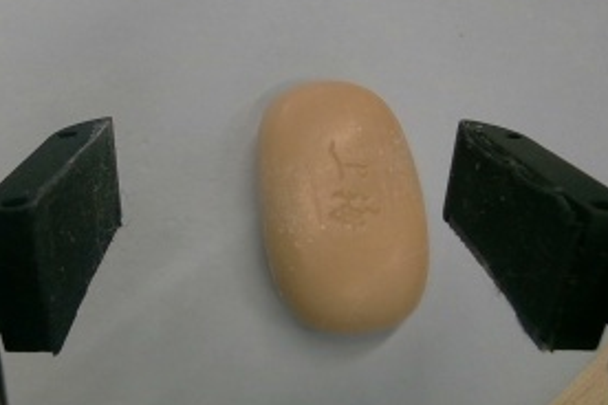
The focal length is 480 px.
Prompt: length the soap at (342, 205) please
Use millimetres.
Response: about 88 millimetres

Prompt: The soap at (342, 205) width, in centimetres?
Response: about 5.6 centimetres

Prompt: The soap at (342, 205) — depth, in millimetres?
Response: about 158 millimetres

